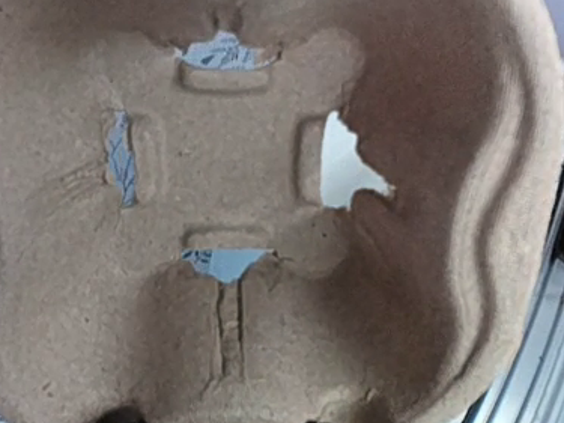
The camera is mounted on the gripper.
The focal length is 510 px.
the point at column 465, row 211 range from camera: 79 millimetres
the point at column 215, row 371 range from camera: 96 millimetres
the point at column 286, row 285 range from camera: 110 millimetres
the point at column 181, row 300 range from camera: 106 millimetres
the point at column 169, row 203 range from camera: 115 millimetres
the point at column 429, row 349 range from camera: 91 millimetres
the point at column 441, row 399 range from camera: 89 millimetres
